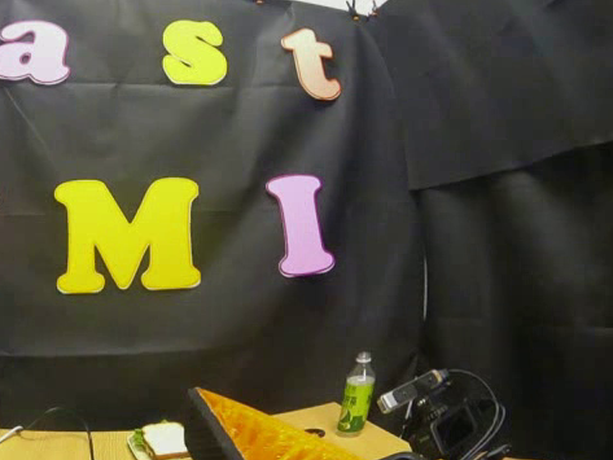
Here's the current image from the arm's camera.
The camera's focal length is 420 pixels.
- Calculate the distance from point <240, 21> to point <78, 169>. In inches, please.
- 29.1 inches
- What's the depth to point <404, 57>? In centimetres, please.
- Estimated at 124.3 centimetres.
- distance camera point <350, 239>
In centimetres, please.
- Somewhere near 113.4 centimetres.
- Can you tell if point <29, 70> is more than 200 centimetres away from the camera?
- No.
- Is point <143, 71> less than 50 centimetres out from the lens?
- No.
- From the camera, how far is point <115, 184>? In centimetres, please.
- It's roughly 88.2 centimetres from the lens.
